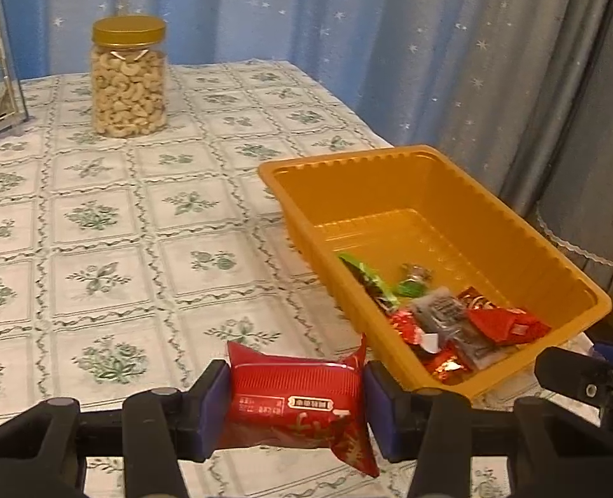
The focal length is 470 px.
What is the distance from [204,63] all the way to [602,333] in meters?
1.60

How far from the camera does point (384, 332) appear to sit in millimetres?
286

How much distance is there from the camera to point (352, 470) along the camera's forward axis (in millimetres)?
273

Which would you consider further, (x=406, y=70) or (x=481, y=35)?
(x=481, y=35)

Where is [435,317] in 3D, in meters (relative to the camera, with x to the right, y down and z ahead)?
(0.100, 0.053, 0.358)

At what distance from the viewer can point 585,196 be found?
1164mm

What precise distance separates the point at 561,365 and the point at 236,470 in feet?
0.63

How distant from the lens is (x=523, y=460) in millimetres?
75

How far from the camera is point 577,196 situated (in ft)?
3.88

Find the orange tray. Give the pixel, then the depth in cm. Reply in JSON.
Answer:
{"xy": [547, 250], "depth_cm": 38.3}

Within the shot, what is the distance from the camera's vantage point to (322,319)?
1.222ft

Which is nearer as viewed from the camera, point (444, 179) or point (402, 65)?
point (444, 179)

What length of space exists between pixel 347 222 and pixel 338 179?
0.05 meters

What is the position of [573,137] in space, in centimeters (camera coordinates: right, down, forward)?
(75.9, -31.7, 117.2)

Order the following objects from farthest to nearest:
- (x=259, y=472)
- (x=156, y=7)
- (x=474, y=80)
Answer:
(x=474, y=80)
(x=156, y=7)
(x=259, y=472)

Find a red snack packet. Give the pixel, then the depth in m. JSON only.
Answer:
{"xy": [294, 406], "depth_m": 0.131}

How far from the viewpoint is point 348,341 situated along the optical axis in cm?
35.7

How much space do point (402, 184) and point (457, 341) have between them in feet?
0.69

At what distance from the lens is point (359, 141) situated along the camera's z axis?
24.07 inches
